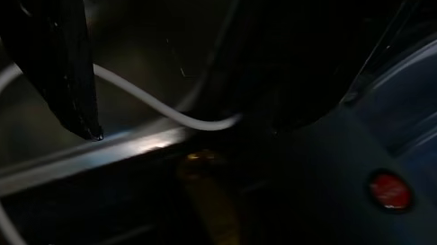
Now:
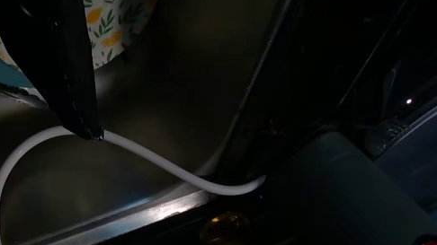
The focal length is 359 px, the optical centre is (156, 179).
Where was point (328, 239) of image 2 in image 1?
[295, 173]
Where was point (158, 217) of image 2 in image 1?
[138, 151]
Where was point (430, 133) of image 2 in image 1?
[405, 81]
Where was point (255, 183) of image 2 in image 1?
[233, 119]
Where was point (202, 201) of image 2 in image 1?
[182, 138]
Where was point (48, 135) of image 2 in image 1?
hidden
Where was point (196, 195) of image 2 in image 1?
[176, 131]
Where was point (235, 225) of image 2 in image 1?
[211, 163]
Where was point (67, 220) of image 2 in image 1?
[50, 148]
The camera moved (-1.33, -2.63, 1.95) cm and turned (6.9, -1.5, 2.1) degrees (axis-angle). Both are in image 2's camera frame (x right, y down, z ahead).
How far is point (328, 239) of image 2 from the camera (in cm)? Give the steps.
Same point in image 1: (295, 173)
Lens distortion: small
Corrected for the turn = (295, 173) rotated by (-6.9, 1.5, -2.1) degrees = (307, 211)
Parallax in y = 211 − 239 = -28 px
Pixels from centre = 211 − 179 = 32 px
Depth = (focal length × move down − pixels from centre × move ahead) ÷ parallax = (359 × (-2.63) − 32 × 1.95) ÷ (-28) = (-944.17 − 62.4) ÷ (-28) = -1006.57 ÷ (-28) = 35.9 cm
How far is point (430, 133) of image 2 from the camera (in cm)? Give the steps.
Same point in image 1: (405, 81)
Lens distortion: small
Corrected for the turn = (405, 81) rotated by (-6.9, 1.5, -2.1) degrees = (409, 116)
Parallax in x = 409 − 430 = -21 px
Pixels from centre = 409 − 156 = 253 px
Depth = (focal length × move right − pixels from centre × move ahead) ÷ parallax = (359 × (-1.33) − 253 × 1.95) ÷ (-21) = (-477.47 − 493.35) ÷ (-21) = -970.82 ÷ (-21) = 46.2 cm
